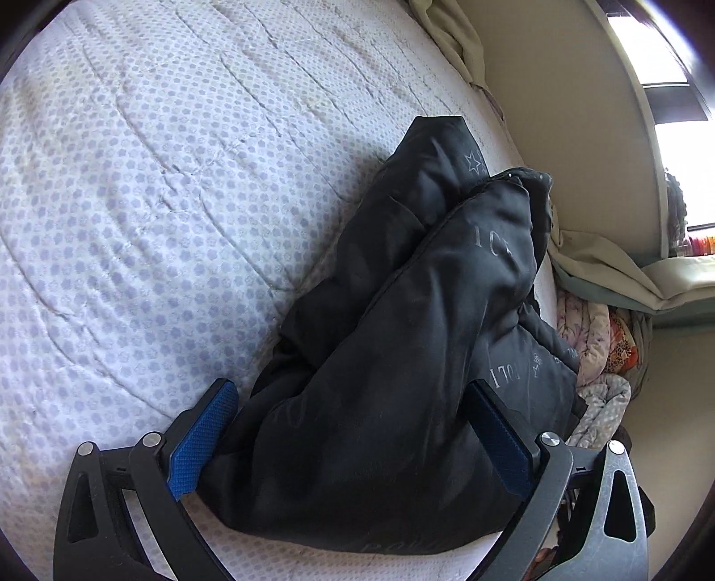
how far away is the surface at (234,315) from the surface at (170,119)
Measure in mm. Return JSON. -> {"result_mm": 99}
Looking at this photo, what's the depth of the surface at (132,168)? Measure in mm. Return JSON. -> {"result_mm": 75}
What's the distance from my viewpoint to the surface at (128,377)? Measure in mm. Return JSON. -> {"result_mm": 71}
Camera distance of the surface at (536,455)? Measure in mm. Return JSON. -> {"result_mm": 58}
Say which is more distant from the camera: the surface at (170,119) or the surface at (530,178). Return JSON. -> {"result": "surface at (530,178)"}
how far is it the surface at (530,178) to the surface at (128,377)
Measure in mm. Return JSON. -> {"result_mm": 210}
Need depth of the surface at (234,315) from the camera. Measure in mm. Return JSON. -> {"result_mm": 104}
